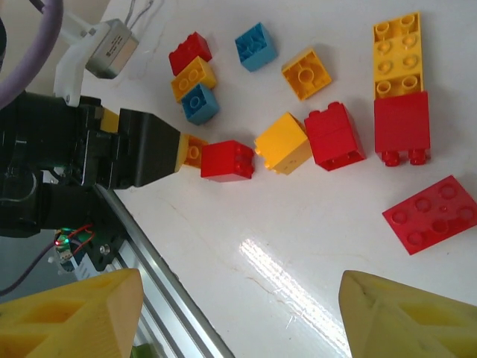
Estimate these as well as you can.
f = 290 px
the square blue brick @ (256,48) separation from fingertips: 26 cm
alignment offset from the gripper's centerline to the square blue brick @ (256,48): right 2 cm, up 6 cm
